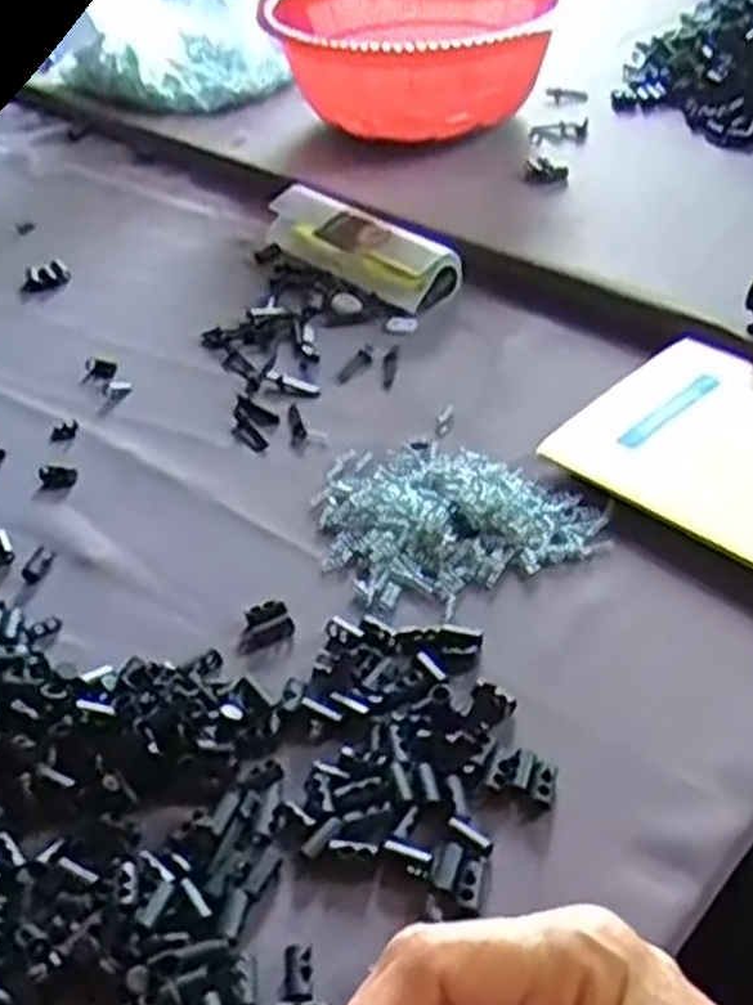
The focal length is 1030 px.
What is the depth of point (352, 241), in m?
0.678
